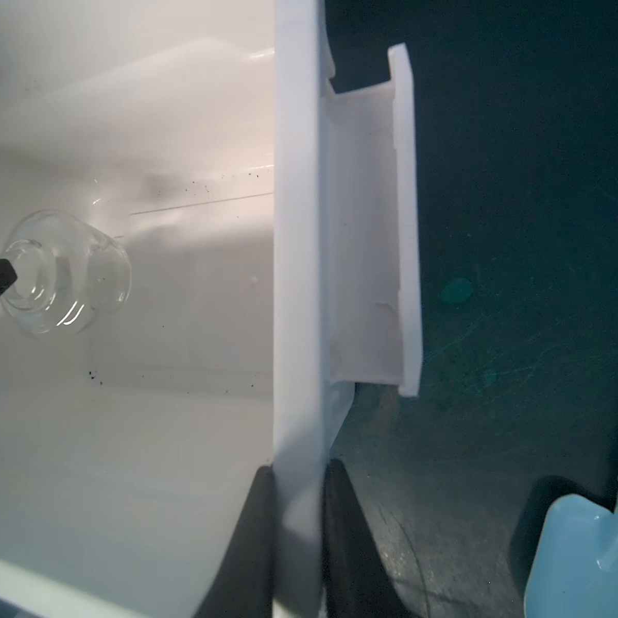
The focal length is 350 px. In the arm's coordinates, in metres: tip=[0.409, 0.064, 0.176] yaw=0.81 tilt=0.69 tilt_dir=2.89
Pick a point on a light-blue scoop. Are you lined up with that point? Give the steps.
Light-blue scoop: pixel (610, 569)
Going straight down, the gripper lands at: (288, 480)
Offset right in the picture ≈ 0.124 m
Offset up in the picture ≈ -0.085 m
Picture right, in the arm's axes = (cos(yaw), sin(yaw)) = (cos(0.81), sin(0.81)) = (0.689, 0.724)
Picture up, in the arm's axes = (-sin(yaw), cos(yaw)) = (-0.724, 0.689)
Move = offset right · picture right + offset up · picture up = 0.124 · (0.689, 0.724) + (-0.085) · (-0.724, 0.689) = (0.147, 0.031) m
Target = tip + move = (0.409, 0.064) + (0.147, 0.031) = (0.556, 0.095) m
Distance to move = √(0.147² + 0.031²) = 0.150 m
Lined up (within 0.02 m)? 0.150 ≥ 0.02, so no
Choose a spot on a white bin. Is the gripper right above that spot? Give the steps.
White bin: pixel (163, 119)
Going straight down, the gripper lands at: (288, 480)
Offset right in the picture ≈ -0.125 m
Offset up in the picture ≈ 0.172 m
Picture right, in the arm's axes = (cos(yaw), sin(yaw)) = (cos(0.81), sin(0.81)) = (0.689, 0.724)
Picture up, in the arm's axes = (-sin(yaw), cos(yaw)) = (-0.724, 0.689)
Move = offset right · picture right + offset up · picture up = -0.125 · (0.689, 0.724) + 0.172 · (-0.724, 0.689) = (-0.211, 0.028) m
Target = tip + move = (0.409, 0.064) + (-0.211, 0.028) = (0.198, 0.092) m
Distance to move = √((-0.211)² + 0.028²) = 0.213 m
Lined up (within 0.02 m)? 0.213 ≥ 0.02, so no
